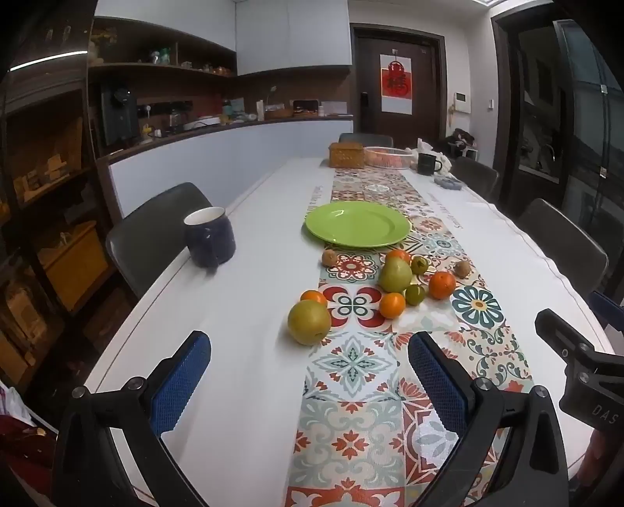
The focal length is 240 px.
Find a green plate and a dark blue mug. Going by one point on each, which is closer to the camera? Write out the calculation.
Green plate: at (356, 224), depth ≈ 51.0 cm
Dark blue mug: at (209, 234), depth ≈ 36.1 cm
Comparison: 36.1 < 51.0
Answer: dark blue mug
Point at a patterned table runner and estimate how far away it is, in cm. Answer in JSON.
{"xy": [371, 442], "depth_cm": 16.7}
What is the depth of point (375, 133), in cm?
218.6
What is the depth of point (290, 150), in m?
1.99
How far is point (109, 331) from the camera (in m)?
0.79
